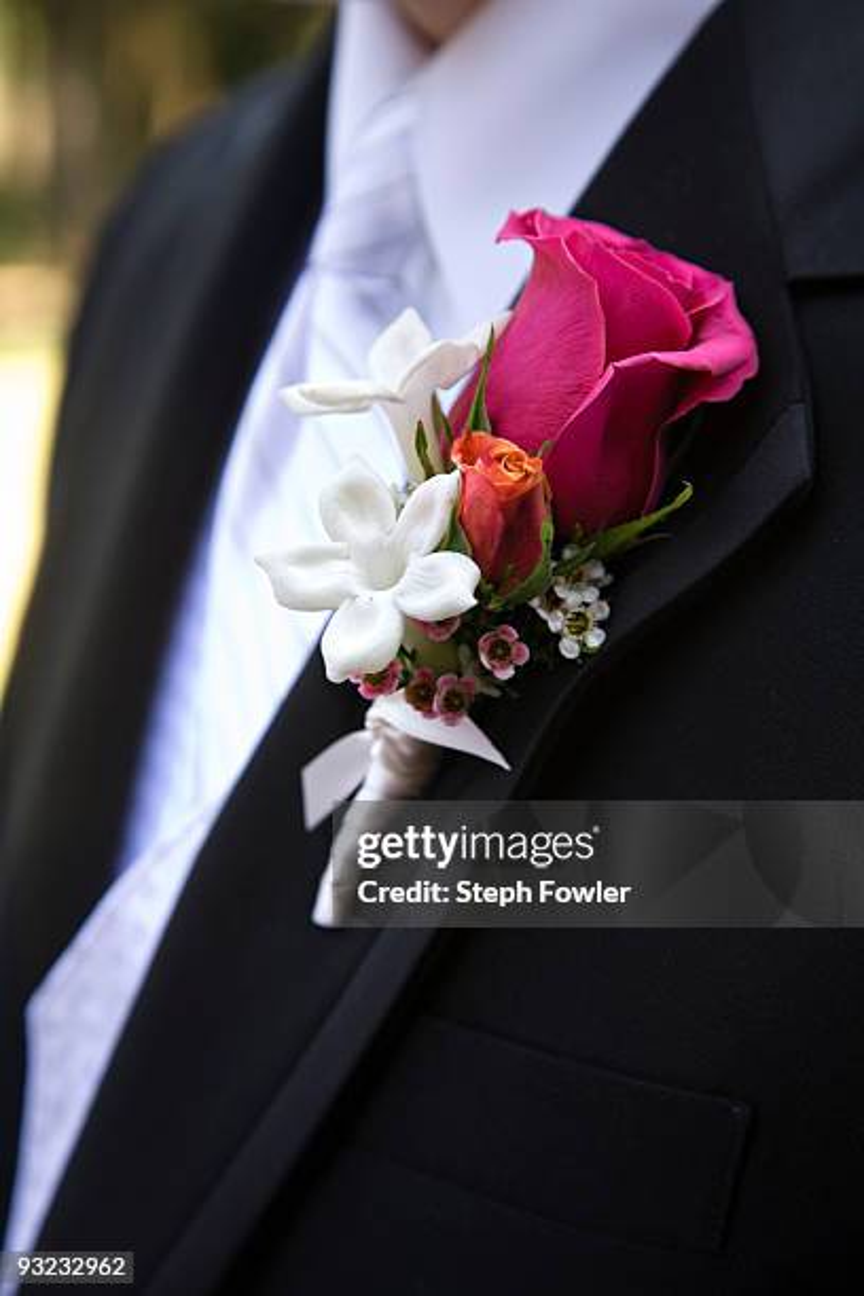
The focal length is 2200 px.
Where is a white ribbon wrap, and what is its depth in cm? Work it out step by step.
Pixel: (380, 774)
Endpoints: (312, 920), (466, 716)
Span in pixels = √((466 - 312)² + (920 - 716)²) = 256 px
Actual span ≈ 6.4 cm
Depth = focal length × actual span / span in pixels = 2200 × 6.4 / 256 = 55.0 cm
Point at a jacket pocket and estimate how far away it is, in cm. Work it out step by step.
Pixel: (558, 1136)
Endpoints: (375, 1085), (731, 1186)
Span in pixels = √((731 - 375)² + (1186 - 1085)²) = 370 px
Actual span ≈ 9.2 cm
Depth = focal length × actual span / span in pixels = 2200 × 9.2 / 370 = 54.7 cm
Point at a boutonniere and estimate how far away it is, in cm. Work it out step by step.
Pixel: (500, 492)
Endpoints: (316, 918), (653, 250)
Span in pixels = √((653 - 316)² + (918 - 250)²) = 748 px
Actual span ≈ 16.9 cm
Depth = focal length × actual span / span in pixels = 2200 × 16.9 / 748 = 49.7 cm
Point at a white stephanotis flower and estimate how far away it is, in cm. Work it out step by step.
Pixel: (375, 568)
Endpoints: (322, 653), (447, 473)
Span in pixels = √((447 - 322)² + (653 - 473)²) = 219 px
Actual span ≈ 4.7 cm
Depth = focal length × actual span / span in pixels = 2200 × 4.7 / 219 = 47.2 cm
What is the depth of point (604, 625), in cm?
52.4
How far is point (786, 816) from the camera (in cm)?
52.4
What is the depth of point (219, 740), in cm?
64.9
